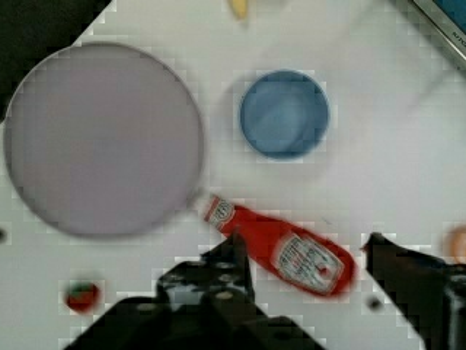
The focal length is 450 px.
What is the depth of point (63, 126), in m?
0.569
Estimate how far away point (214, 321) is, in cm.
10.0
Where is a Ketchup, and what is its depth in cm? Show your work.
Location: (310, 263)
Edge pixels: (196, 204), (349, 281)
Apparent size = √((349 - 196)² + (281 - 204)²) = 171 px
Actual size ≈ 20.8 cm
Depth = focal length · actual size / apparent size = 450 · 20.8 / 171 = 54.7 cm
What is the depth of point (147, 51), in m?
0.573
